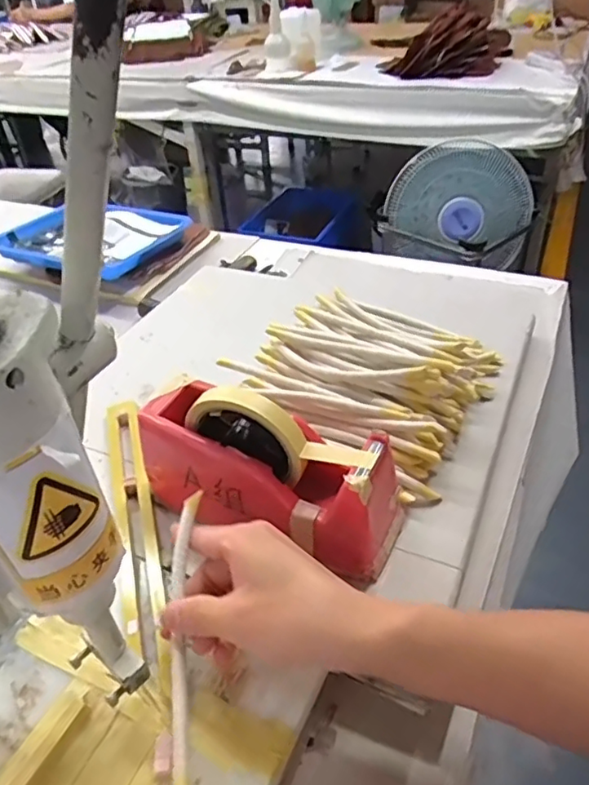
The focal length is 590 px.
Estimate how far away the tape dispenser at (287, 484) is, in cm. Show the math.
Opposite edges: (139, 415), (403, 523)
Physical size ≈ 21.7 cm
Apparent size = √((403 − 139)² + (523 − 415)²) = 285 px
Depth = focal length × physical size / apparent size = 590 × 21.7 / 285 = 44.9 cm
